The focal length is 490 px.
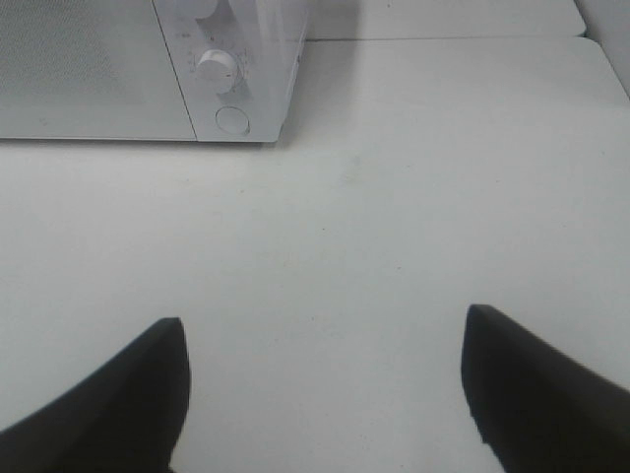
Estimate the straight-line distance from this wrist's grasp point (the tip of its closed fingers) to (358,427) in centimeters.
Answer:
24.5

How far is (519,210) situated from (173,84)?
361 millimetres

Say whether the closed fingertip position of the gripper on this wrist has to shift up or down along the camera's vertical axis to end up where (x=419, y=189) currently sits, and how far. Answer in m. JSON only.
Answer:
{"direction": "up", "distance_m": 0.060}

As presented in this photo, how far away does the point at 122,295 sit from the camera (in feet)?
1.360

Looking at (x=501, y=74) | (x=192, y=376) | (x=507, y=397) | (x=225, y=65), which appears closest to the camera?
(x=507, y=397)

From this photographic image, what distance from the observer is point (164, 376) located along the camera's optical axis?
11.7 cm

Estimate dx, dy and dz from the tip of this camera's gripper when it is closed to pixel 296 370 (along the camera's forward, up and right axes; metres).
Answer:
(0.246, -0.082, -0.014)

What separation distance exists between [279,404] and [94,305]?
178 mm

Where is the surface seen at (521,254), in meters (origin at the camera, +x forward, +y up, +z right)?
(0.436, -0.032, 0.182)

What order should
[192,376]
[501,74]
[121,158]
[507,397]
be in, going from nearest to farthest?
[507,397], [192,376], [121,158], [501,74]

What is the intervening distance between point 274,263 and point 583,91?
445mm

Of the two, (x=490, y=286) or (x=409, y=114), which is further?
(x=409, y=114)

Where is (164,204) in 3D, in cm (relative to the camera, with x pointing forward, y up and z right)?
(48.9, 1.3, -14.9)

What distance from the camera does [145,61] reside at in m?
0.483

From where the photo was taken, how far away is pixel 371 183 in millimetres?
503

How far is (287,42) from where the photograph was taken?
1.797ft

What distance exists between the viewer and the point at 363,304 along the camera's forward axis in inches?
15.90

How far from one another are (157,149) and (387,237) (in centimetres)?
27.7

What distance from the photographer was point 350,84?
630 mm

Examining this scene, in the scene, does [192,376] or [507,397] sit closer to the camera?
[507,397]

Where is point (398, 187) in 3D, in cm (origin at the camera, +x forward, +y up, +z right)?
(49.9, 3.1, 8.5)

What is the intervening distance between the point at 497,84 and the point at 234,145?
33.7cm

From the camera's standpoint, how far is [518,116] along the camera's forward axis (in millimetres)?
575

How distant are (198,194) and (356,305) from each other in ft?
0.667

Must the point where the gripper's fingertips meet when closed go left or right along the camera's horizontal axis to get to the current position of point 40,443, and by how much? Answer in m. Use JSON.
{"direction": "left", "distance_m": 0.036}

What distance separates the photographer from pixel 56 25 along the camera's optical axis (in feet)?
1.525

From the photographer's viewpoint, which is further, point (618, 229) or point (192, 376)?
point (618, 229)
